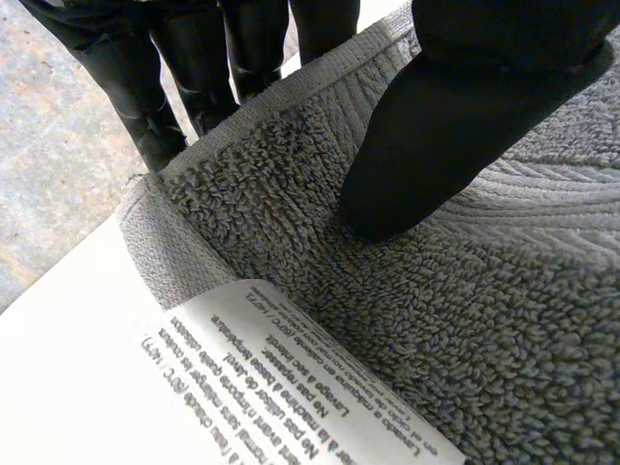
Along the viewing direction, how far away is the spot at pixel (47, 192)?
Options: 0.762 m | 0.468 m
0.468 m
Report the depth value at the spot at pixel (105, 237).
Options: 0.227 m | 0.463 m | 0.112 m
0.463 m
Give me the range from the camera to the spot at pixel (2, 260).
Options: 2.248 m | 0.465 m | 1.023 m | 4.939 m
0.465 m
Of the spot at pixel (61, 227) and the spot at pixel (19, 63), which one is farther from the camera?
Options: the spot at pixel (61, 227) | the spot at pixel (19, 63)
the spot at pixel (61, 227)
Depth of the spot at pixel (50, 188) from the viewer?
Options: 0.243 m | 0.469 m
0.469 m
